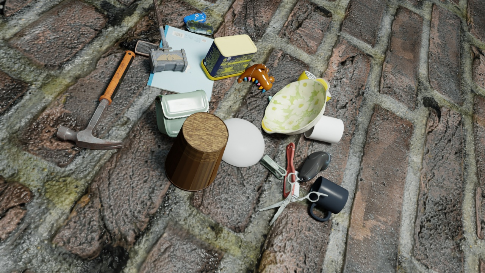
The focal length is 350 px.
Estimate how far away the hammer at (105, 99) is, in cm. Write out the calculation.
Edge pixels: (133, 52), (59, 138)
Physical size across the view ≈ 28.8 cm
Apparent size = √((133 - 59)² + (138 - 52)²) = 113 px
Distance = focal length · physical size / apparent size = 350 · 28.8 / 113 = 89.2 cm
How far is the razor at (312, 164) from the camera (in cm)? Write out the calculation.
Edge pixels: (298, 176), (329, 154)
Physical size across the view ≈ 10.4 cm
Apparent size = √((329 - 298)² + (176 - 154)²) = 38 px
Distance = focal length · physical size / apparent size = 350 · 10.4 / 38 = 95.8 cm
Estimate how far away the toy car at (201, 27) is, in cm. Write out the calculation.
Edge pixels: (186, 24), (213, 30)
Physical size across the view ≈ 8.9 cm
Apparent size = √((213 - 186)² + (30 - 24)²) = 28 px
Distance = focal length · physical size / apparent size = 350 · 8.9 / 28 = 111.2 cm
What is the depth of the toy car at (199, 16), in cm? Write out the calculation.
Edge pixels: (183, 19), (213, 4)
Physical size across the view ≈ 10.8 cm
Apparent size = √((213 - 183)² + (19 - 4)²) = 34 px
Distance = focal length · physical size / apparent size = 350 · 10.8 / 34 = 111.2 cm
